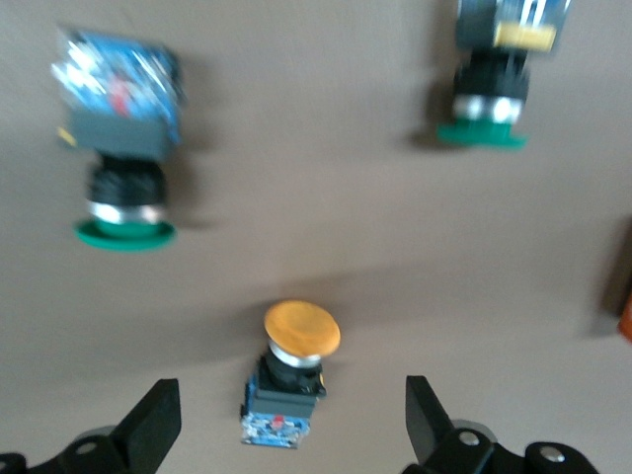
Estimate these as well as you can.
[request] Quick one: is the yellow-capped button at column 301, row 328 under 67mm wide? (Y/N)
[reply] Y
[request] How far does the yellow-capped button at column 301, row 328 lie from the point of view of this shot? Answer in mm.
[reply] about 189mm
